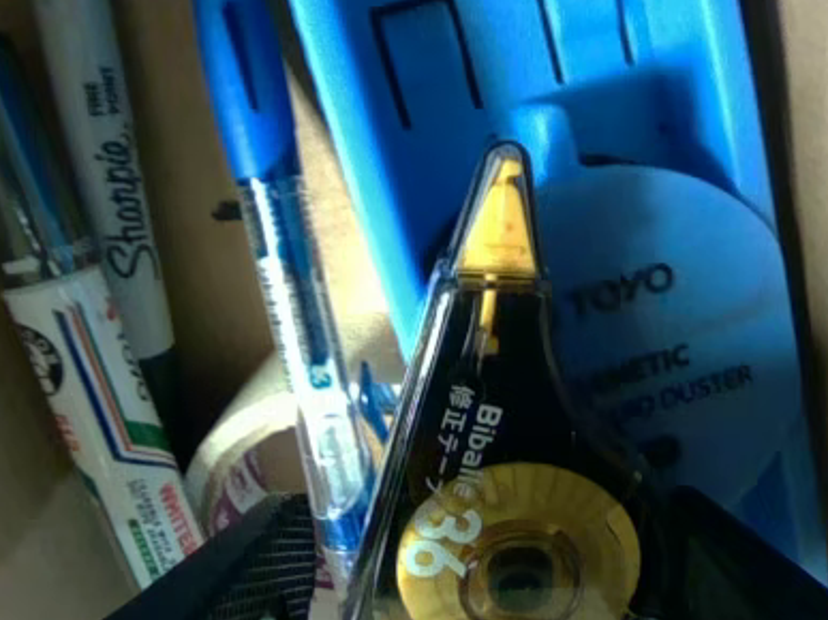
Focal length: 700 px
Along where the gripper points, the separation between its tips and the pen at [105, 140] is 0.049 m.
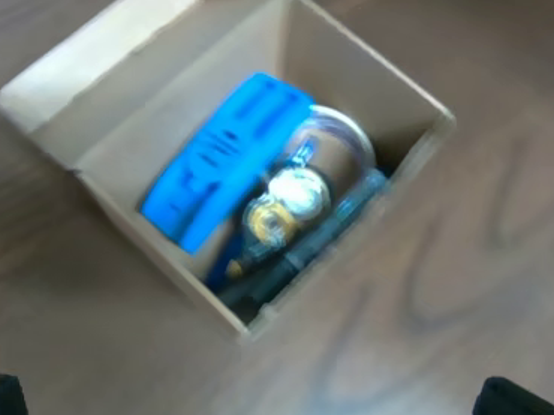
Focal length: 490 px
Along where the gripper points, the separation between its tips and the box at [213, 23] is 0.332 m.
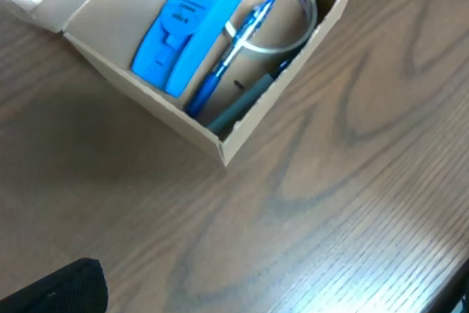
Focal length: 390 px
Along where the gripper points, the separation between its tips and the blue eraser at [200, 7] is 0.284 m.
